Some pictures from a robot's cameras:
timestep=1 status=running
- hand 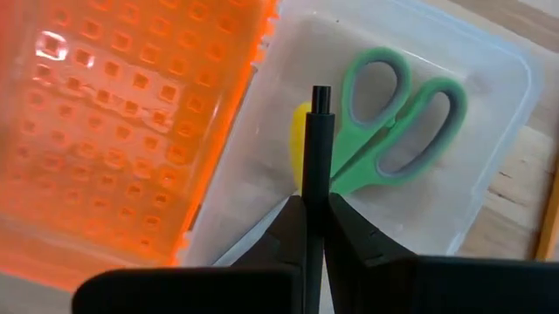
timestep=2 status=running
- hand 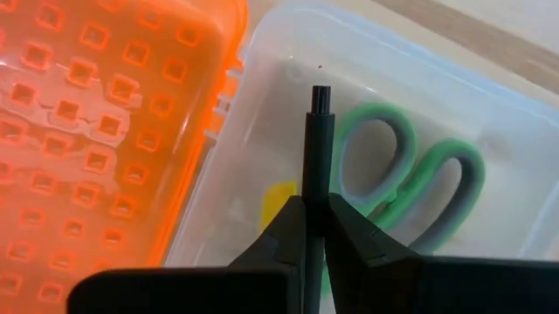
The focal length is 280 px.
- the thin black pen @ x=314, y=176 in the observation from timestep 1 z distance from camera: 98 millimetres
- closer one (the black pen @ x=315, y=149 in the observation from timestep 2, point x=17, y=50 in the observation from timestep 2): the black pen @ x=315, y=149 in the observation from timestep 2
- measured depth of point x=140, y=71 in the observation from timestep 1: 171 millimetres
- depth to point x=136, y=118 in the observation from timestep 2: 126 millimetres
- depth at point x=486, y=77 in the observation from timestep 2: 135 millimetres
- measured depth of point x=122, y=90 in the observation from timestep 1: 173 millimetres
